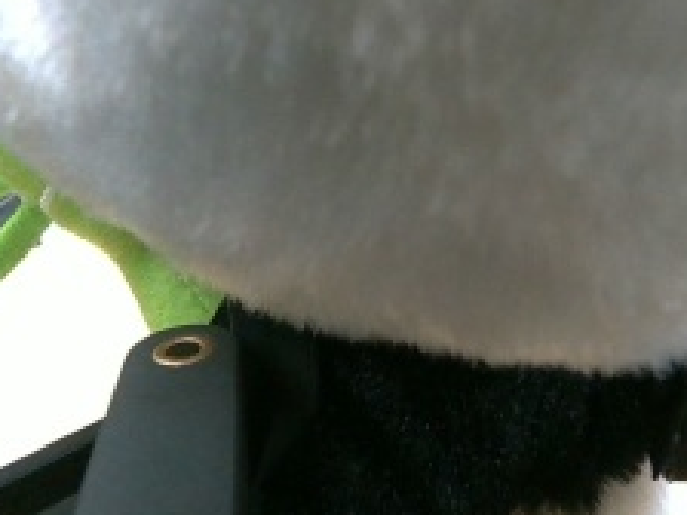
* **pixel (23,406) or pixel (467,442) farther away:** pixel (23,406)
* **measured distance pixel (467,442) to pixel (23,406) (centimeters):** 32.4
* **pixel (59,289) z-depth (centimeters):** 42.9
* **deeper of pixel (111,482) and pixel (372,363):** pixel (372,363)
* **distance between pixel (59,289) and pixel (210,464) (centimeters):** 40.0
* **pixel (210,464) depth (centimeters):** 6.2
